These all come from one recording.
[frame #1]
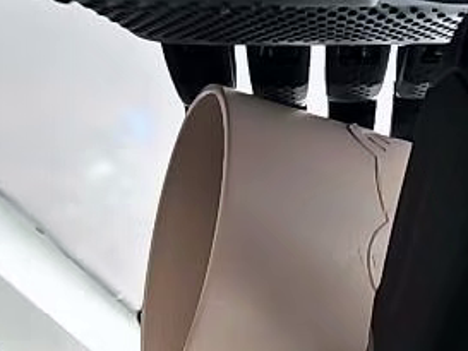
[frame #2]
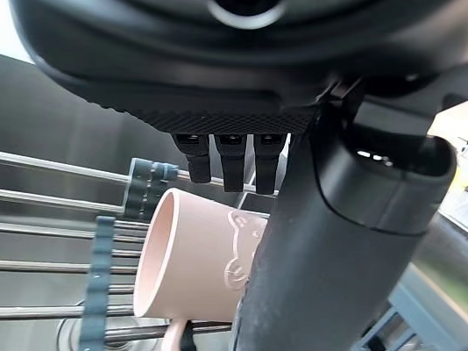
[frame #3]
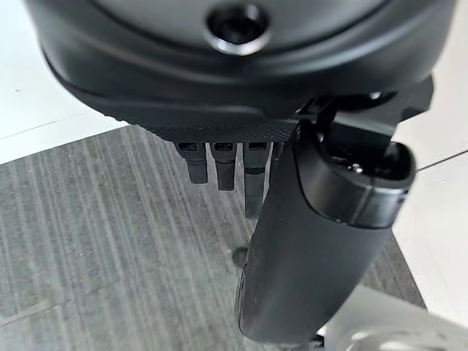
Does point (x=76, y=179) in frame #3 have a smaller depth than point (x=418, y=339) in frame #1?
Nope
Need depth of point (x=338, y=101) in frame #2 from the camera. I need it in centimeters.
Around 7.1 cm
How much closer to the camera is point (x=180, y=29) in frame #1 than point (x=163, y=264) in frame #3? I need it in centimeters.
48.8 cm
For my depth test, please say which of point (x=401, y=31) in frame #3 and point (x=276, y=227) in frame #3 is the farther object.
Point (x=276, y=227) in frame #3
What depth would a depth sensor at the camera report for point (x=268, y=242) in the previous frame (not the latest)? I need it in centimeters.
Around 9.6 cm
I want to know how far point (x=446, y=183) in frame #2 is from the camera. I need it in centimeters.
Around 6.5 cm
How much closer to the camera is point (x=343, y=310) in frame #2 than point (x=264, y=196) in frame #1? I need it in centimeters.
2.4 cm
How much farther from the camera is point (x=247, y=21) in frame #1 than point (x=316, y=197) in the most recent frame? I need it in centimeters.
2.9 cm
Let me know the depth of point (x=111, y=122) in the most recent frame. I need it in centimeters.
Around 62.6 cm
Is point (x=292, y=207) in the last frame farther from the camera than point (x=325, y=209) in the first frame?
Nope
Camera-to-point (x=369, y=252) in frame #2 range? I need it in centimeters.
Around 7.3 cm
